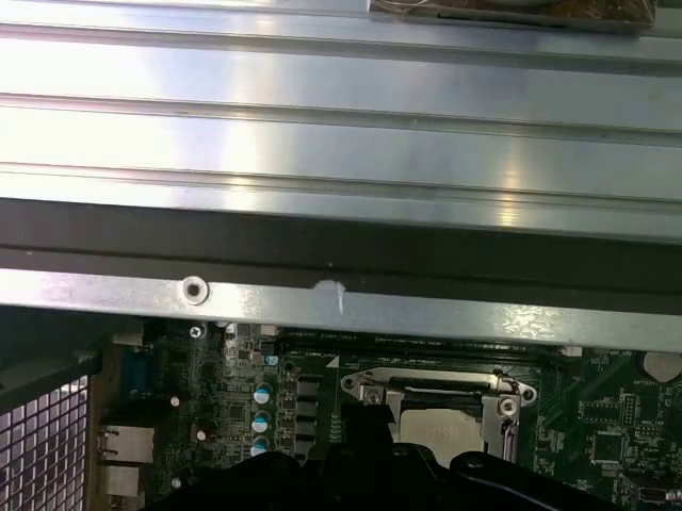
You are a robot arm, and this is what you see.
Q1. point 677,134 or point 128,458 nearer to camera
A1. Point 128,458

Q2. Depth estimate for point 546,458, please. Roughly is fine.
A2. 23 centimetres

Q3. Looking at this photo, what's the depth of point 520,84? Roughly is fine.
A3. 25 centimetres

